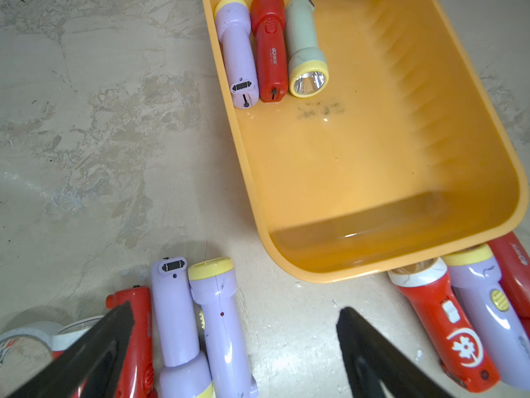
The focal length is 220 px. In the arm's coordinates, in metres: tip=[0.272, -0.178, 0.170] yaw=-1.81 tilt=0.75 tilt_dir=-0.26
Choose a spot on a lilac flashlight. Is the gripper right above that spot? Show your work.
Lilac flashlight: at (212, 275)
Going straight down, the gripper lands at: (235, 288)
Offset right in the picture: about -0.021 m
Offset up in the picture: about 0.011 m
Picture right, in the arm's axes = (cos(yaw), sin(yaw)) = (cos(-1.81), sin(-1.81)) = (-0.237, -0.972)
Picture up, in the arm's axes = (-sin(yaw), cos(yaw)) = (0.972, -0.237)
Move = offset right * picture right + offset up * picture up = -0.021 * (-0.237, -0.972) + 0.011 * (0.972, -0.237) = (0.016, 0.018) m
Goal = tip + move = (0.272, -0.178) + (0.016, 0.018) = (0.288, -0.160) m
Distance to move = sqrt(0.016^2 + 0.018^2) = 0.024 m
Lined up (within 0.02 m)? 0.024 >= 0.02, so no
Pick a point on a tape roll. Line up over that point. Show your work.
Tape roll: at (58, 336)
Going straight down, the gripper lands at: (235, 288)
Offset right in the picture: about -0.151 m
Offset up in the picture: about -0.035 m
Picture right, in the arm's axes = (cos(yaw), sin(yaw)) = (cos(-1.81), sin(-1.81)) = (-0.237, -0.972)
Picture up, in the arm's axes = (-sin(yaw), cos(yaw)) = (0.972, -0.237)
Move = offset right * picture right + offset up * picture up = -0.151 * (-0.237, -0.972) + (-0.035) * (0.972, -0.237) = (0.002, 0.155) m
Goal = tip + move = (0.272, -0.178) + (0.002, 0.155) = (0.274, -0.023) m
Distance to move = sqrt(0.002^2 + 0.155^2) = 0.155 m
Lined up before moving (within 0.02 m)? 0.155 >= 0.02, so no
